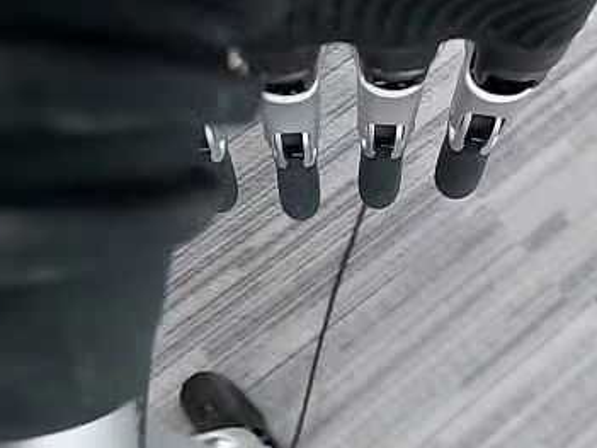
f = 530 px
more distant of the spot at [313, 249] / the spot at [85, 63]: the spot at [313, 249]
real distance the spot at [313, 249] to the spot at [585, 205]: 35.4 centimetres
far object the spot at [288, 140] vs the spot at [585, 205]: the spot at [585, 205]
depth to the spot at [296, 239]: 69.0 centimetres
lens-to-spot at [237, 252] distance: 68.0 centimetres
distance between the spot at [397, 242] and the spot at [85, 63]: 64.7 centimetres
